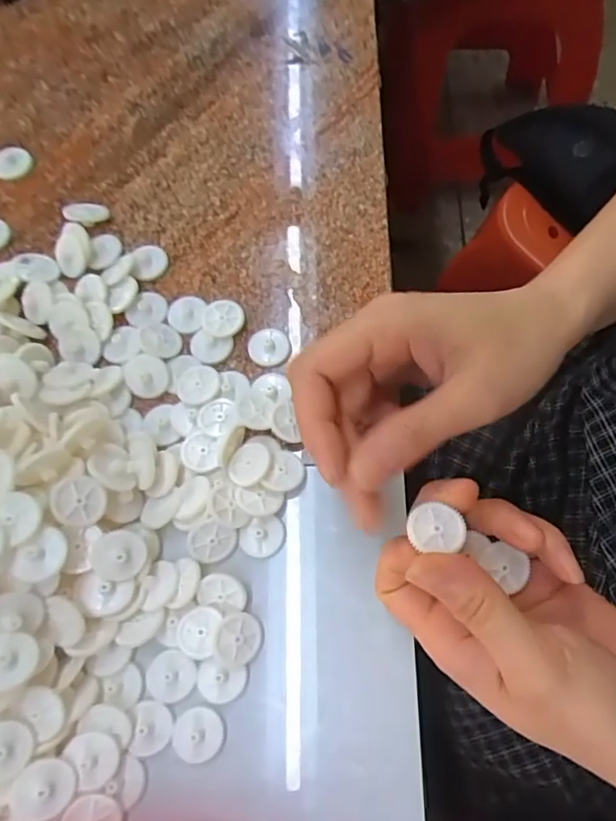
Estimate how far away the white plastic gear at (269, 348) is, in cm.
28.7
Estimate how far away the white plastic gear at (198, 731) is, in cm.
23.0
